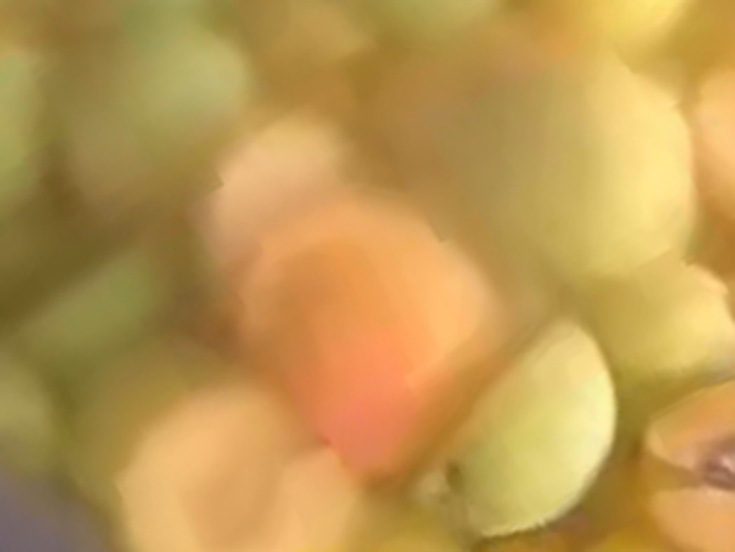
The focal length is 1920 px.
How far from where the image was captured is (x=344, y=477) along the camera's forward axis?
0.492 meters

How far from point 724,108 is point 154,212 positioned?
16.5cm

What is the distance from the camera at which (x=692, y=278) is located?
516 mm

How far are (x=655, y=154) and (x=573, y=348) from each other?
6.8 centimetres

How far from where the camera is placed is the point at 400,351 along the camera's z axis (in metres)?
0.494

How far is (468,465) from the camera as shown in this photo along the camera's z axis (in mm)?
480

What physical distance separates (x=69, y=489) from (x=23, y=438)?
2.0 cm

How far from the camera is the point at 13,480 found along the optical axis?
1.749 ft

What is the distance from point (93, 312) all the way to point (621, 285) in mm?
147

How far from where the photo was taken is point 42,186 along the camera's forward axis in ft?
1.874

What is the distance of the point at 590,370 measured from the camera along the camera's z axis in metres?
0.482

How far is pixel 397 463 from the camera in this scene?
49.7 centimetres

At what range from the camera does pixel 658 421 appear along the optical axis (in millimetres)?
489

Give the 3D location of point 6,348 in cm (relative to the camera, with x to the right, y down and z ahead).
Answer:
(-10.1, 2.1, 54.6)

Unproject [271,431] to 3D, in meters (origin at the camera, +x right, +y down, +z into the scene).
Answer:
(-0.025, 0.040, 0.495)

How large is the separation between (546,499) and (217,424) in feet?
0.288

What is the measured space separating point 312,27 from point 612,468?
0.179 meters

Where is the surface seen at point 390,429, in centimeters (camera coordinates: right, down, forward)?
(0.6, 3.9, 49.4)
